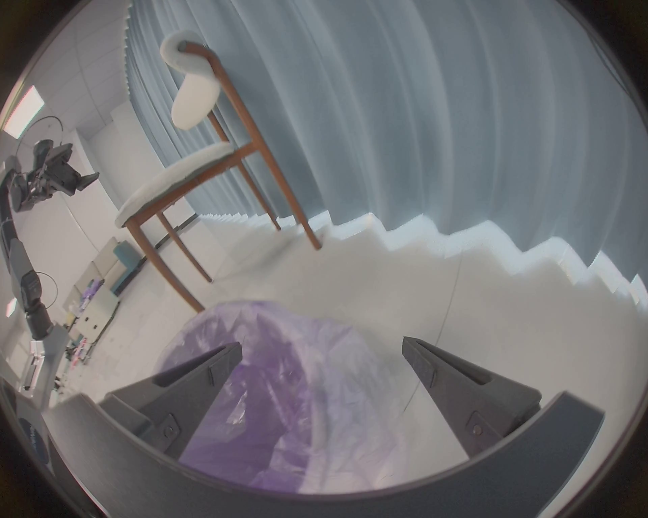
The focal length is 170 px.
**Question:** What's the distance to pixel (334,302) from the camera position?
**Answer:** Approximately 43.2cm

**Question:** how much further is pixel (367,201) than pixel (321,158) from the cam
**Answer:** Approximately 9.7cm

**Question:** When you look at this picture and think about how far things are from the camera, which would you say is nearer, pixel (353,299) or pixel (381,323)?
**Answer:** Pixel (381,323)

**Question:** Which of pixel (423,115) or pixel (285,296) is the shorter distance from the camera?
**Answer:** Pixel (423,115)

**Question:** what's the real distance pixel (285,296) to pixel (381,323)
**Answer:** Approximately 29.2cm

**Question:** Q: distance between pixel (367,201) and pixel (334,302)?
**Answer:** Approximately 36.7cm

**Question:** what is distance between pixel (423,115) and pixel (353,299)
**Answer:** Approximately 45.8cm

